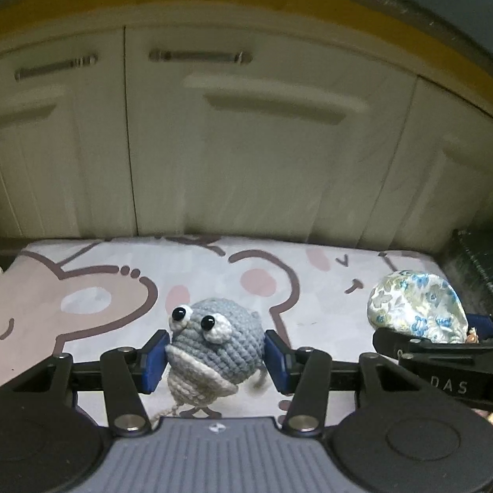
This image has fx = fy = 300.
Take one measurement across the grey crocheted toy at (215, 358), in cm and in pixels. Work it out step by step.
True span ≈ 4.9 cm
Endpoints: (213, 298), (217, 399)
Span in pixels = √((217 - 213)² + (399 - 298)²) = 101 px
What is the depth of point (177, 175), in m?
0.358
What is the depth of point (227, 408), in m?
0.256
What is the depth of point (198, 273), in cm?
37.7
